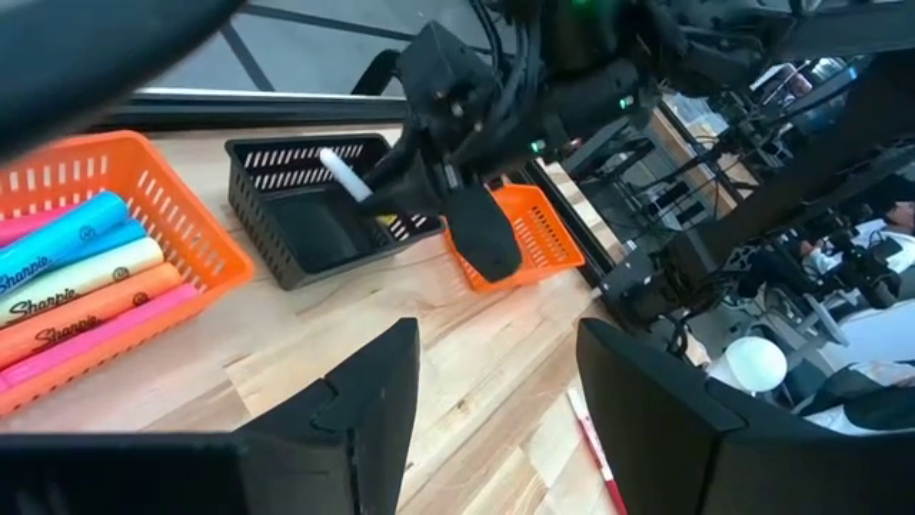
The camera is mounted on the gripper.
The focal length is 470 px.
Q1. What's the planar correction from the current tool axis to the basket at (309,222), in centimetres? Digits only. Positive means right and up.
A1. [-13.8, -4.6]

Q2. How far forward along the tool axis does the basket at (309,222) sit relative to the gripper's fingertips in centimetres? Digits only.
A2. 28.0

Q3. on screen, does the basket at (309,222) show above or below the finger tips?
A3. above

